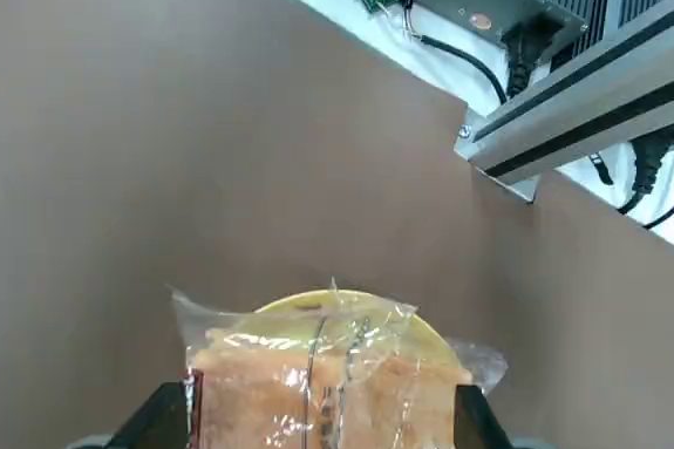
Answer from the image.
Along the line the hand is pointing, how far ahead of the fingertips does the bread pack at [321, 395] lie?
2.3 centimeters

